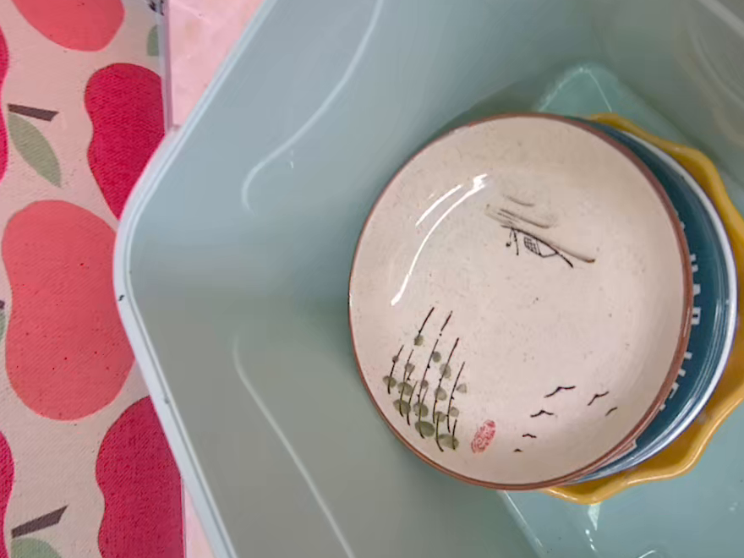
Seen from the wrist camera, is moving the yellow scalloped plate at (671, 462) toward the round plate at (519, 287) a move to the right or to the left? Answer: left
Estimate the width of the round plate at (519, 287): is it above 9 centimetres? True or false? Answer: true
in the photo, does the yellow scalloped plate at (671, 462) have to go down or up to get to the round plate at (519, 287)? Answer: up
